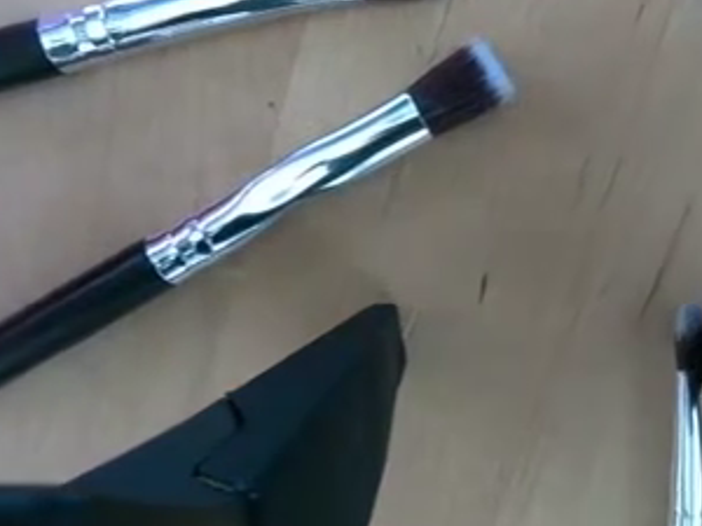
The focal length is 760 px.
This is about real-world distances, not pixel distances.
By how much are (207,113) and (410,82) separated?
0.025 meters

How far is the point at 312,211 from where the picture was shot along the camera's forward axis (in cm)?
9.5

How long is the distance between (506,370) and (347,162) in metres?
0.034

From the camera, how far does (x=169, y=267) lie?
0.095m

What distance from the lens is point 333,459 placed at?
7.7cm

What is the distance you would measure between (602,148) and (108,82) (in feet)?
0.196

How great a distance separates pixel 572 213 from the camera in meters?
0.091

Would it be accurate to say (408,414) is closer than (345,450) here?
No

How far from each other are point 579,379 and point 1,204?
0.247ft

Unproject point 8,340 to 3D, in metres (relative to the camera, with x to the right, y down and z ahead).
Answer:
(-0.040, 0.009, 0.099)

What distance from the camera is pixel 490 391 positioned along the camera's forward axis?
0.098 meters

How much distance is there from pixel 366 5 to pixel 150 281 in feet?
0.136

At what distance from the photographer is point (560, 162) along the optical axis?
0.294ft

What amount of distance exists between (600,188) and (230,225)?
4.5 centimetres

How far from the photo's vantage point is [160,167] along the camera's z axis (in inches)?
3.79

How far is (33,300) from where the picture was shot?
102 mm

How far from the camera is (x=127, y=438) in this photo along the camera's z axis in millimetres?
99

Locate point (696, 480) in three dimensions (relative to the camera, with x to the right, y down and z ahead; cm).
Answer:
(4.6, 3.0, 9.8)

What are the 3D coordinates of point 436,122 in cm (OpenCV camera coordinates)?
(1.0, -1.7, 9.0)

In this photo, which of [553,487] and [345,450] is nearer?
[345,450]
